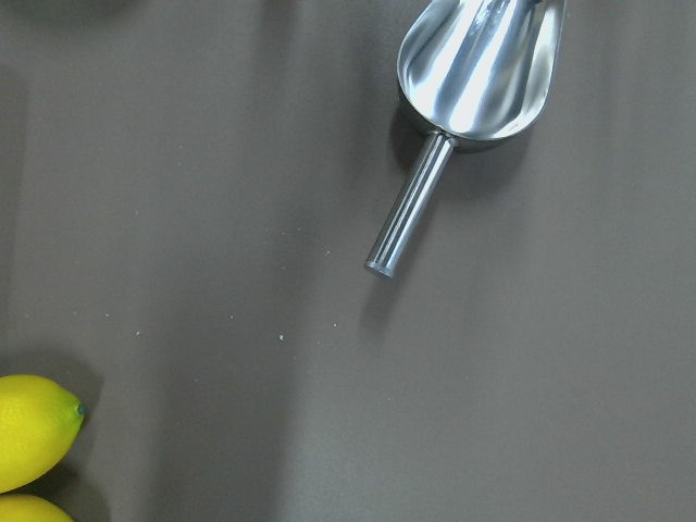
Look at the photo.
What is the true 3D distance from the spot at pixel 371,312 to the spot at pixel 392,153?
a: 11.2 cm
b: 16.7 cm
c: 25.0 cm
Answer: a
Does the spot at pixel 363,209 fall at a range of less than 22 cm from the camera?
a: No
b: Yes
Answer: a
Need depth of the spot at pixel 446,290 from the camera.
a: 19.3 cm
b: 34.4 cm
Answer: b
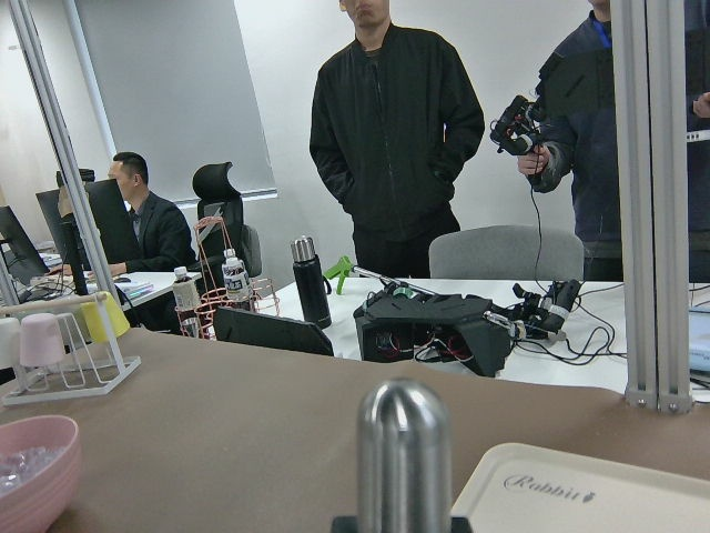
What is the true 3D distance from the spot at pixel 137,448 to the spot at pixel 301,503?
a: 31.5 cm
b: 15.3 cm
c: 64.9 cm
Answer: a
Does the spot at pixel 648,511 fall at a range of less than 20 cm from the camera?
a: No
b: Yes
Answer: a
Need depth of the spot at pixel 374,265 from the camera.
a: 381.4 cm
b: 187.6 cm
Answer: b
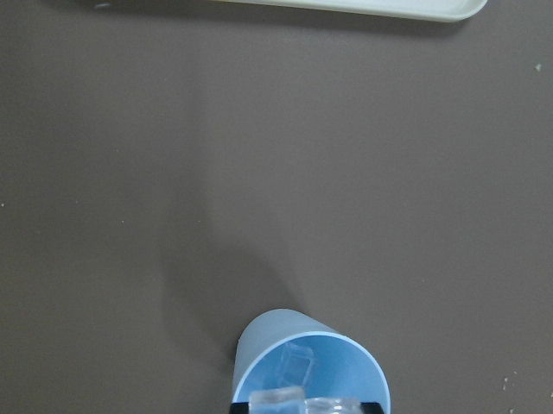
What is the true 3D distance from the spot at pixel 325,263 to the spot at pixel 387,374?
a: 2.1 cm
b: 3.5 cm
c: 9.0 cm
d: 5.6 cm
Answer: c
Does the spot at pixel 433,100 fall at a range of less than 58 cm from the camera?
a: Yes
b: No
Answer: a
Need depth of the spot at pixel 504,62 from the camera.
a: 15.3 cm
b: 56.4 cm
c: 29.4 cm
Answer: c
